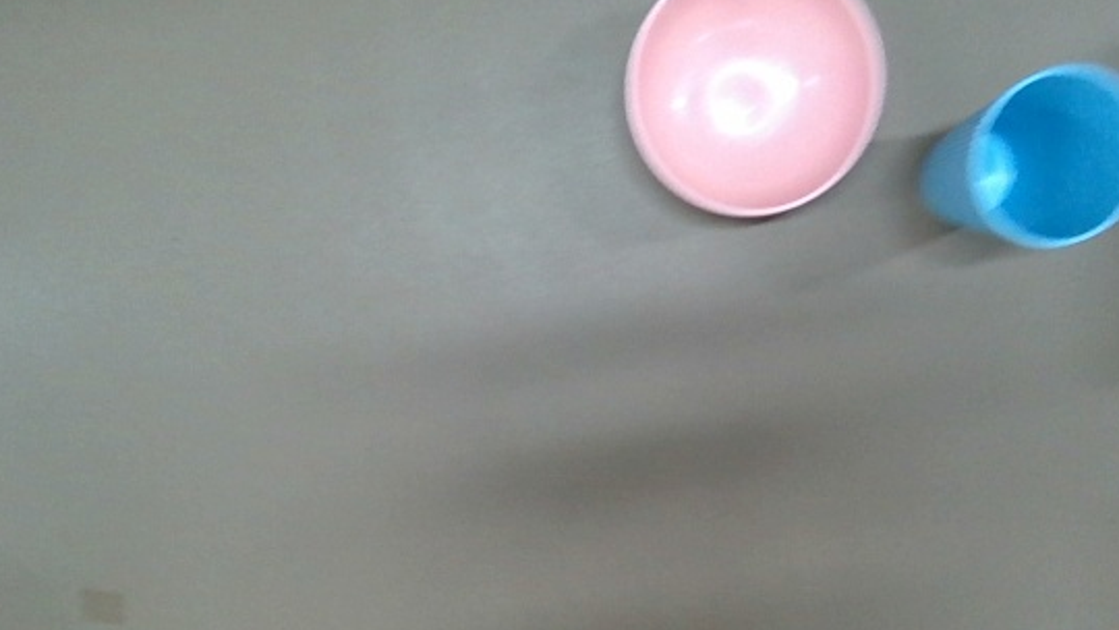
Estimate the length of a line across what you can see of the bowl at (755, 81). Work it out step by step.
Actual size ≈ 13.9 cm
Opposite edges: (626, 83), (883, 83)
Size in pixels = 883 - 626 = 257 px
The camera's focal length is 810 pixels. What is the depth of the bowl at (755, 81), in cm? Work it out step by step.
Depth = focal length × actual size / size in pixels = 810 × 13.9 / 257 = 43.8 cm
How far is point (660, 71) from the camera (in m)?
0.45
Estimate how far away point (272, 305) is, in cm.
51.1
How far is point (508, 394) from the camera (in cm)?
51.8
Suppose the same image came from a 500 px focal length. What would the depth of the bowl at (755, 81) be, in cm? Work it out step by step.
Depth = focal length × actual size / size in pixels = 500 × 13.9 / 257 = 27.0 cm
